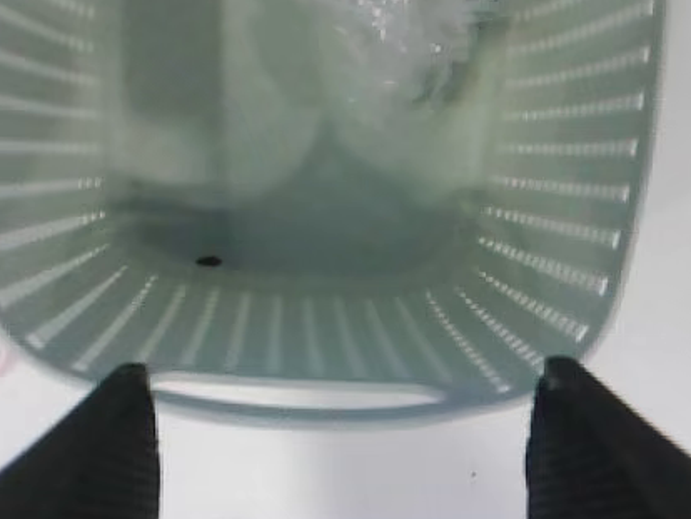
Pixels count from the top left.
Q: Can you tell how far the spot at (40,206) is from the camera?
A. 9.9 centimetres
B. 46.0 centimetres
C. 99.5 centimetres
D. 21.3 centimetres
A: D
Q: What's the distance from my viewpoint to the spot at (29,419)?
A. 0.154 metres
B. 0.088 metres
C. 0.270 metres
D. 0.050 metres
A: C
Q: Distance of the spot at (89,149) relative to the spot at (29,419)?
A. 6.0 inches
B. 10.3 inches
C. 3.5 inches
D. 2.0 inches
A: C
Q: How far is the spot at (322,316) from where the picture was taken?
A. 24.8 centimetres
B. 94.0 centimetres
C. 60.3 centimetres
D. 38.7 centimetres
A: A
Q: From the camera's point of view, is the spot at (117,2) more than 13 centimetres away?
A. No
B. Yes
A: B
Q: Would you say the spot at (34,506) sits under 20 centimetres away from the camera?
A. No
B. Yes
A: B
